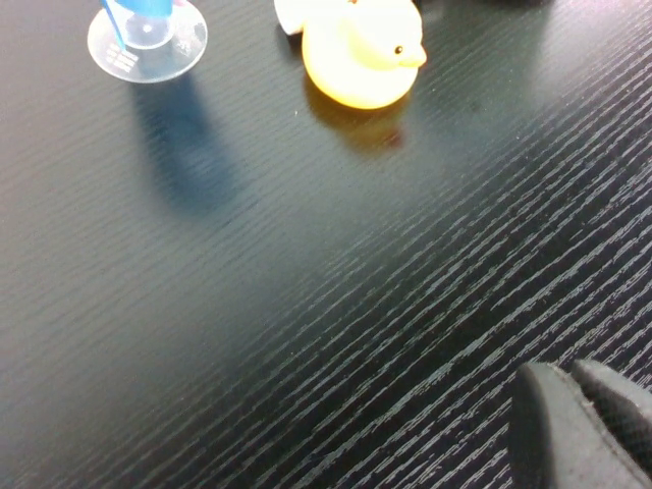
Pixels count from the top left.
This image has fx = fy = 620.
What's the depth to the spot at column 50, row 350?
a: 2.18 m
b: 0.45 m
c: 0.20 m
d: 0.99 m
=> c
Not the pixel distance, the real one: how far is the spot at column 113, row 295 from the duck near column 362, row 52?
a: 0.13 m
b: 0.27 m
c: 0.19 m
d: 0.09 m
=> a
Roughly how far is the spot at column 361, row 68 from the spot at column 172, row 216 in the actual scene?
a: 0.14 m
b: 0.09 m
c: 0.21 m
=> b
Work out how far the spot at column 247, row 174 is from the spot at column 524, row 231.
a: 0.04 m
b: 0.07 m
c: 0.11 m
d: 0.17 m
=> c
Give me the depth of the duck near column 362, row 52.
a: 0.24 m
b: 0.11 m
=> a
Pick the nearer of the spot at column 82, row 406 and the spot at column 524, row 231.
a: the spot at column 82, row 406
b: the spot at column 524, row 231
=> a
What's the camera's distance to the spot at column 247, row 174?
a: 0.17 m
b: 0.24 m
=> b
